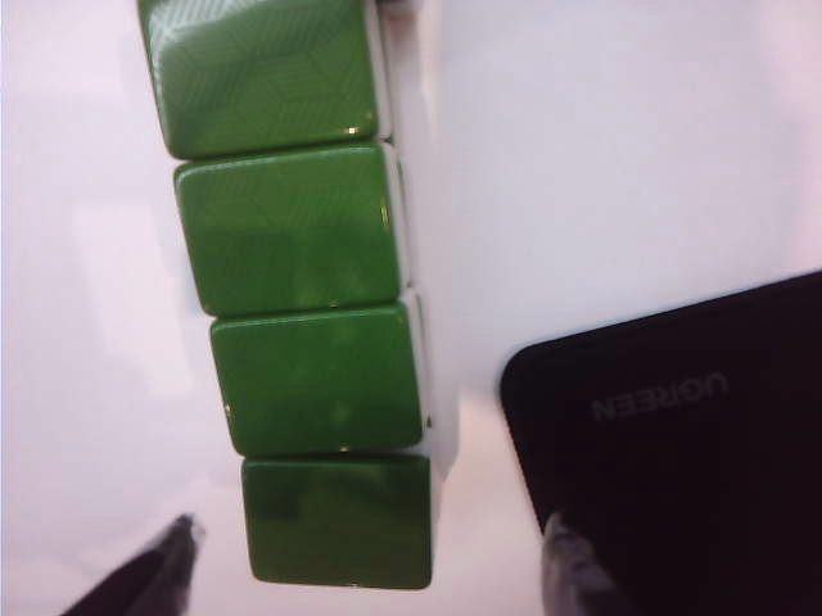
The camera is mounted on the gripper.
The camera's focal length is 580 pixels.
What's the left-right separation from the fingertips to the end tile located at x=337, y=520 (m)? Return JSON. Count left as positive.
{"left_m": 0.010}
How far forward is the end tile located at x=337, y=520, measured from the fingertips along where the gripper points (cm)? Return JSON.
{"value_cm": 2.8}
